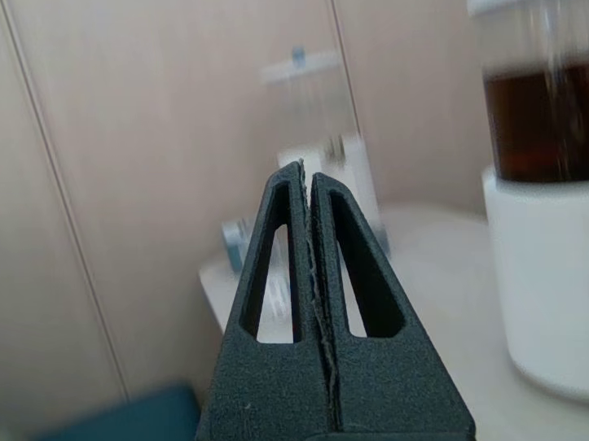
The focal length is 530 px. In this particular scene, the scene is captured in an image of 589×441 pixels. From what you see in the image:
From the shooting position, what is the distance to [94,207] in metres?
1.386

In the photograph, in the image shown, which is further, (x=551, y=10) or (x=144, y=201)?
(x=144, y=201)

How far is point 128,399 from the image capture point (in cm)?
148.7

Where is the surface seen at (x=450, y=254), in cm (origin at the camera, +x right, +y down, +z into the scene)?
(32.0, 6.8, 109.7)

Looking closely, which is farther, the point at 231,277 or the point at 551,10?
the point at 231,277

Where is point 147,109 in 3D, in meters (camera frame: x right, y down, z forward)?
(-0.395, -0.302, 1.385)

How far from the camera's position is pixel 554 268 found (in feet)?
1.813

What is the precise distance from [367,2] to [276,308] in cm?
98.7

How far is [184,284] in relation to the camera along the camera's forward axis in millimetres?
1511

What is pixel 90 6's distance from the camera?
128.6 centimetres

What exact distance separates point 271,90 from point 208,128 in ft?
0.934

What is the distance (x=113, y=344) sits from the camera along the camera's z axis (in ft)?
4.838

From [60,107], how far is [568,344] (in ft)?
4.048

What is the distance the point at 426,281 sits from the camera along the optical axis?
0.993m

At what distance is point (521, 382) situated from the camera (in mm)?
655

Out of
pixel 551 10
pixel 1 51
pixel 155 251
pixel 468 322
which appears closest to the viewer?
pixel 551 10

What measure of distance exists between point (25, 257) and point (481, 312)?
1128mm

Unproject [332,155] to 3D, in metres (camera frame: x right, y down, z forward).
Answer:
(0.087, -0.149, 1.187)

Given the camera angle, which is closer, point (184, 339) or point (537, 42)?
point (537, 42)

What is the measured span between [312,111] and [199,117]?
1.218ft

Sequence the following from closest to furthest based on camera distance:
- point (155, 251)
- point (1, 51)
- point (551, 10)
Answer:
1. point (551, 10)
2. point (1, 51)
3. point (155, 251)

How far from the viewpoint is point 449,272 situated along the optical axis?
1.010 meters

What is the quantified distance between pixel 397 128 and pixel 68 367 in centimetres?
117.5
